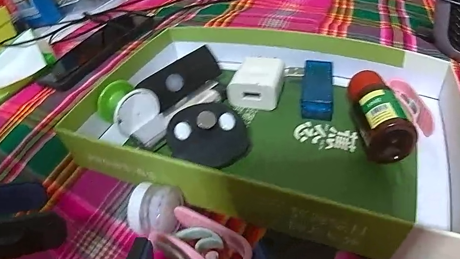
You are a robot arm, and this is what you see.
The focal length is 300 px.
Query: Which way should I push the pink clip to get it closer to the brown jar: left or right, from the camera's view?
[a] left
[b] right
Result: b
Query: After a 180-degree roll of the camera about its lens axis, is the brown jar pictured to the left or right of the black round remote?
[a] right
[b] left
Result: b
